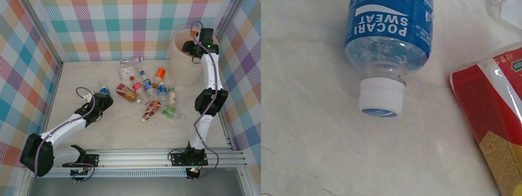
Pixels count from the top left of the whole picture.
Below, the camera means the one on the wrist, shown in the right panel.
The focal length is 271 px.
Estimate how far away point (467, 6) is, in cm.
29.8
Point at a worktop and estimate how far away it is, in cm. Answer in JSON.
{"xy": [262, 104], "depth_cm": 18.3}
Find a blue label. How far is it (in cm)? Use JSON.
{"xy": [391, 22], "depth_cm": 16.9}
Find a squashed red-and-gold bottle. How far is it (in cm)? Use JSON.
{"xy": [515, 131], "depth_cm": 21.1}
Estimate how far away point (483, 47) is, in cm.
29.6
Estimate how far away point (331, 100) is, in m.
0.21
